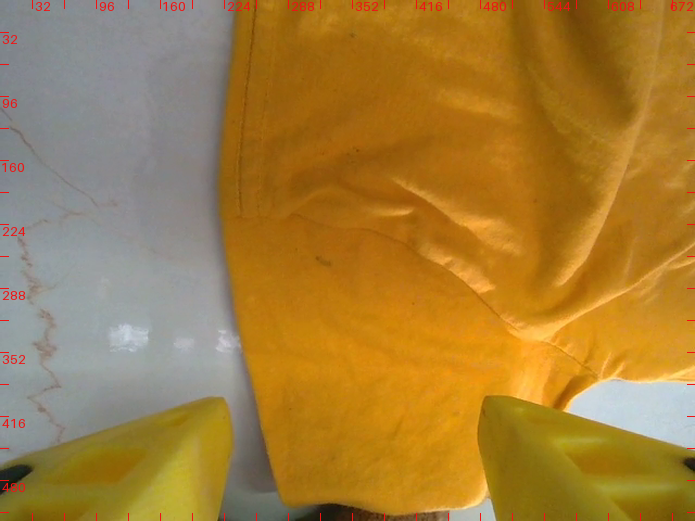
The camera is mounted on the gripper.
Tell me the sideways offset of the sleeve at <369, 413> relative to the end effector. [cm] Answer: 0.7 right
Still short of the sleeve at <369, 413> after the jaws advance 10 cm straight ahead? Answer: no
